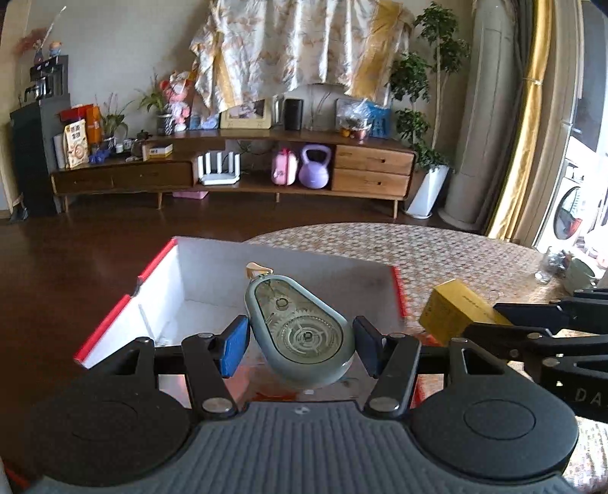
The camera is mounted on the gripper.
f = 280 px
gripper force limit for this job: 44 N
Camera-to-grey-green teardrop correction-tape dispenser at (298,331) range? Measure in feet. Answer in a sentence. The grey-green teardrop correction-tape dispenser at (298,331) lies at roughly 0.5 ft from the camera.
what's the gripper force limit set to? 44 N
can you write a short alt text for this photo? A black robot gripper holds a small rounded gadget over an open box in a living room.
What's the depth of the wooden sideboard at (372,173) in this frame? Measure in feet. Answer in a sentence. Relative to the camera, the wooden sideboard at (372,173) sits at a depth of 5.4 ft.
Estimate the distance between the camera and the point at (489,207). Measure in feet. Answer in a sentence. Along the camera's viewing axis, the point at (489,207) is 5.2 ft out.
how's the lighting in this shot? It's indoor light that's a bit dim on the floor, with a brighter area on the right side.
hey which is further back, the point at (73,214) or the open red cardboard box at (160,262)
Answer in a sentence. Of the point at (73,214) and the open red cardboard box at (160,262), the one with the larger depth is the point at (73,214).
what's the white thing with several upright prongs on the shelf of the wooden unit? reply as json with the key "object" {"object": "wi-fi router"}
